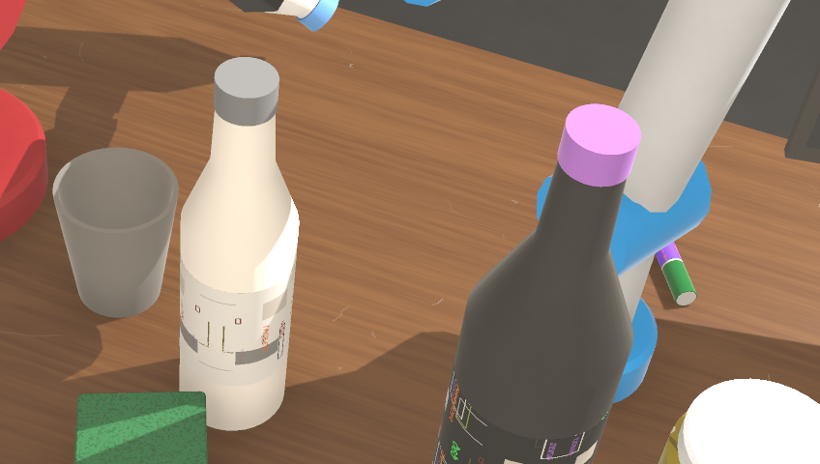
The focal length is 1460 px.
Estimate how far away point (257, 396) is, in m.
0.803
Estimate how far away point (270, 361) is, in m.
0.788
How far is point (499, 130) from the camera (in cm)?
102.7
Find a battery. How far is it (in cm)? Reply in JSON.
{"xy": [676, 275], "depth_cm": 92.7}
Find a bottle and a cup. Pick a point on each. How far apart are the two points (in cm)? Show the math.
Bottle: pixel (549, 317), depth ~ 61.3 cm
Cup: pixel (117, 201), depth ~ 87.0 cm
Offset in the image plane ~ 23.9 cm
Depth offset = 87.0 - 61.3 = 25.7 cm
Total distance = sqrt(offset in the image plane**2 + depth offset**2) = sqrt(23.9**2 + 25.7**2) = 35.1 cm
